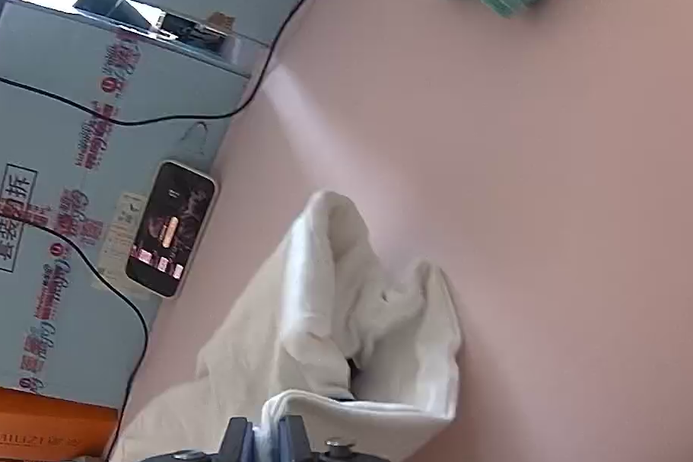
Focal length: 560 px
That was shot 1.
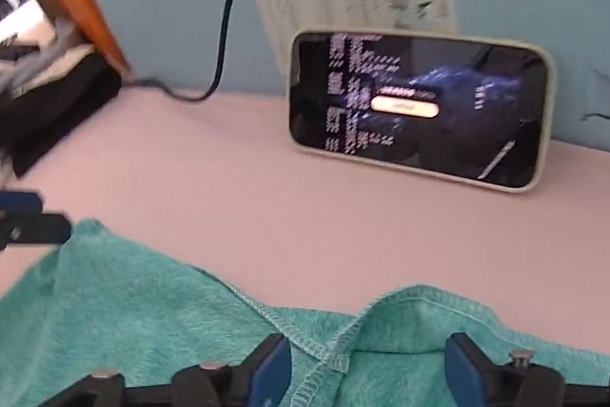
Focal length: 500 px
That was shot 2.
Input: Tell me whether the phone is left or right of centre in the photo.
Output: right
